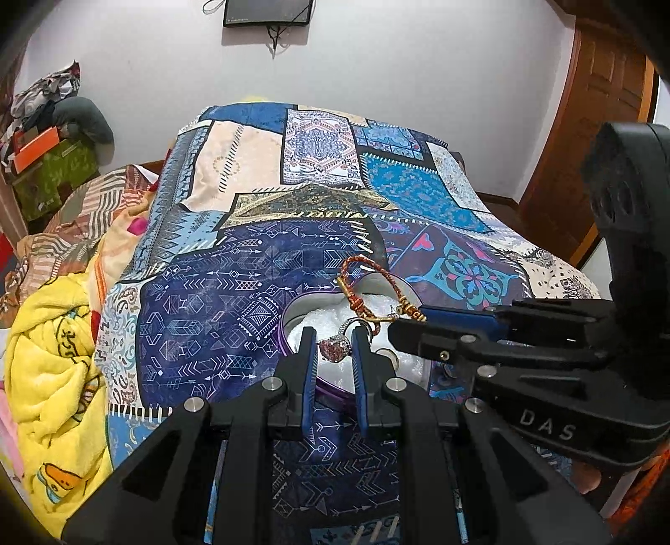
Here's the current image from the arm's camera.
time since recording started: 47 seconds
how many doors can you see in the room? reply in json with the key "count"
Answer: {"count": 1}
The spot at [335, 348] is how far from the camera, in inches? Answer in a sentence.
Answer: The spot at [335, 348] has a depth from the camera of 5.3 in.
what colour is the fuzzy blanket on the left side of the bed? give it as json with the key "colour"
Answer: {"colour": "yellow"}
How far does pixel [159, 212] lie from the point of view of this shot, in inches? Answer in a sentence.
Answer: Pixel [159, 212] appears at a camera distance of 13.2 in.
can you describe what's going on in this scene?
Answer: a black gripper marked "das" is reaching over a bed with a patchwork cover and holding a piece of jewellery above an open heart-shaped container with white padding. there's a bright blanket and a pile of stuff on the left, and a plain wall and a door behind.
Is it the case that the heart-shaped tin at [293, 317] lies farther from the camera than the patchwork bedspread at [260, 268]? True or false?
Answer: False
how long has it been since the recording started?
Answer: it's been 47 seconds since the recording started.
